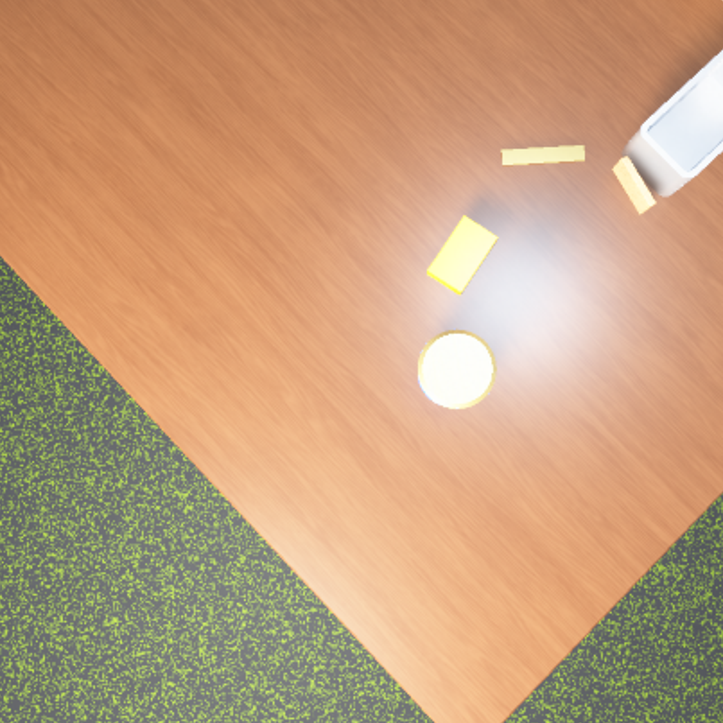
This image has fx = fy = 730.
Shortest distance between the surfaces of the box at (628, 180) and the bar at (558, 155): 2.9 cm
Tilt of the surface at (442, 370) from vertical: 90°
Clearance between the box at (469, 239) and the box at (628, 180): 14.2 cm
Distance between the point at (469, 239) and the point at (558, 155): 13.3 cm
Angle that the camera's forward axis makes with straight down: 5°
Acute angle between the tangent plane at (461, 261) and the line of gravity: 90°
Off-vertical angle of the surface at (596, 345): 90°
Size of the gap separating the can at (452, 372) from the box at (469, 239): 4.5 cm
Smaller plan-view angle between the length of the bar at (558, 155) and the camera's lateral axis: 3°
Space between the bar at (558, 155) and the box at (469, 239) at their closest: 7.0 cm
